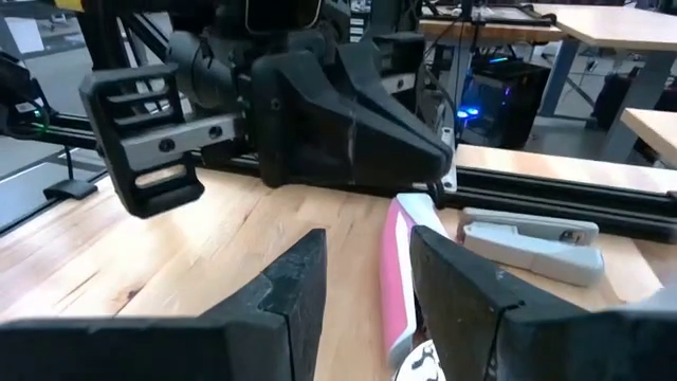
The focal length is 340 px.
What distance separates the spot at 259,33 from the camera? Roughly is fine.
156 millimeters
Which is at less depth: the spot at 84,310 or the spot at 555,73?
the spot at 84,310
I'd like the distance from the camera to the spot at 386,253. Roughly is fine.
300 millimeters
